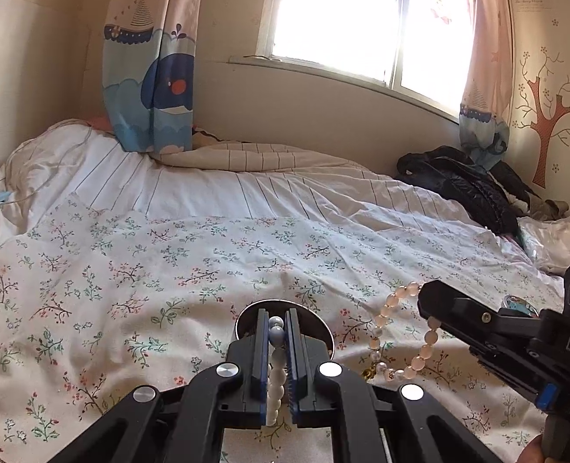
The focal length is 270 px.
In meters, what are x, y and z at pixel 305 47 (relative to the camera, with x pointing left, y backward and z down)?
(-0.107, -1.074, -0.894)

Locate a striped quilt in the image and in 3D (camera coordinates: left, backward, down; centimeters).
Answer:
(231, 180), at (15.3, -75.7, -14.9)

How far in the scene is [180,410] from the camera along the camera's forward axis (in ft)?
0.183

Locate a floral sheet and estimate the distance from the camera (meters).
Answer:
[100,293], 0.290 meters

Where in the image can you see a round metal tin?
[329, 337]

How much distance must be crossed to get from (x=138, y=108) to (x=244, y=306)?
30.28 inches

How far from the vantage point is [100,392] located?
6.58 inches

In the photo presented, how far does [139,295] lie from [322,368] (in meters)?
0.274

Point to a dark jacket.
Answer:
(462, 180)

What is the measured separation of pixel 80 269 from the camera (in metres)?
0.279

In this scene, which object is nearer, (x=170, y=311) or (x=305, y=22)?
(x=170, y=311)

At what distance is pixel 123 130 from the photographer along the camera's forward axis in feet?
2.276

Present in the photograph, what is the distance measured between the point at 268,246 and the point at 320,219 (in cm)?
22.3

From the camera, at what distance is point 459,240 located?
2.067 ft

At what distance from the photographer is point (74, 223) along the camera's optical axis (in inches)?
16.43

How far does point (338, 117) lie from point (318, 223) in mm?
682

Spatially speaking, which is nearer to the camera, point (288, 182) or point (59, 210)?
point (59, 210)

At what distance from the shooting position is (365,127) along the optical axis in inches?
43.43

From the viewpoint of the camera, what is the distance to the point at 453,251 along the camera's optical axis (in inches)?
22.21

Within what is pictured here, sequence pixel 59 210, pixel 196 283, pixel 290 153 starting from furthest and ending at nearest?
pixel 290 153 > pixel 59 210 > pixel 196 283

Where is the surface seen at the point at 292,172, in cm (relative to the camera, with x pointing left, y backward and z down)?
(-2.7, -87.4, -19.7)
